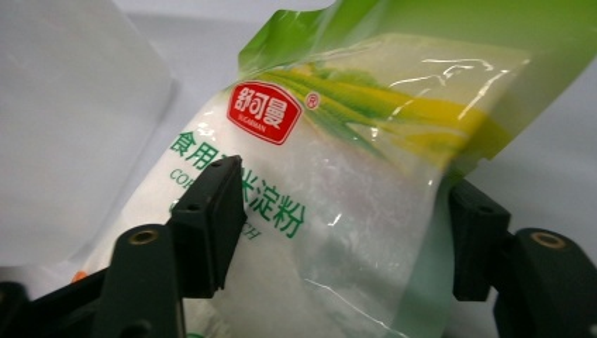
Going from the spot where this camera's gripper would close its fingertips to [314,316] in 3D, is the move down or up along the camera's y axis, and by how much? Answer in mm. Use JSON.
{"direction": "down", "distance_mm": 28}

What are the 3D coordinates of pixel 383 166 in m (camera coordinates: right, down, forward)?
(0.021, 0.000, 0.075)

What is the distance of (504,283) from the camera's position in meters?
0.065

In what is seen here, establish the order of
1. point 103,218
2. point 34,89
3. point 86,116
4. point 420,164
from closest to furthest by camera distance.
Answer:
point 420,164 → point 34,89 → point 86,116 → point 103,218

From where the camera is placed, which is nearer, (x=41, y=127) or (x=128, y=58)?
(x=41, y=127)

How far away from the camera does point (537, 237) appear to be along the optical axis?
64mm

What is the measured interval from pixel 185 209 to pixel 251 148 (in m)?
0.037

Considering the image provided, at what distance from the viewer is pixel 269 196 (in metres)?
0.086

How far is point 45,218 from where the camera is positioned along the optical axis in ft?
0.458

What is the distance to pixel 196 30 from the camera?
0.207m

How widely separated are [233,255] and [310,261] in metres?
0.021

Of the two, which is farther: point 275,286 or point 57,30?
point 57,30

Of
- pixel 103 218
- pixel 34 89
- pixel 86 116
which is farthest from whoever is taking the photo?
pixel 103 218

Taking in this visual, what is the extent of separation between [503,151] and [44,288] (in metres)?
0.235

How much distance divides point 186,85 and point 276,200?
0.138 metres

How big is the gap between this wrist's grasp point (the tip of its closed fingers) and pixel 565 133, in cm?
9.7

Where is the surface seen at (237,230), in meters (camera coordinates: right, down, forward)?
(-0.017, 0.017, 0.084)

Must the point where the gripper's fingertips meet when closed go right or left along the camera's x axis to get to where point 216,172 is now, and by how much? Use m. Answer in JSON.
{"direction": "left", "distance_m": 0.031}

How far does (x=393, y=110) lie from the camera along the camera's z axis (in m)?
0.076

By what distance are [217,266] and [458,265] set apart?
2.27 inches

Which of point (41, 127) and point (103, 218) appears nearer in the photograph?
point (41, 127)

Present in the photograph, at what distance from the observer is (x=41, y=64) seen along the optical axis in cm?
12.0

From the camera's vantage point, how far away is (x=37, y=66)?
120 mm

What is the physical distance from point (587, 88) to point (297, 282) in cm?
13.7

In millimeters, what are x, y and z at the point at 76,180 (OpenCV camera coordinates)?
(-107, 6, 148)

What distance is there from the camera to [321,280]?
74 millimetres

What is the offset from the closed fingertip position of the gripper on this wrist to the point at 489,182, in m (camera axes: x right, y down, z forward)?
(0.066, -0.001, 0.006)
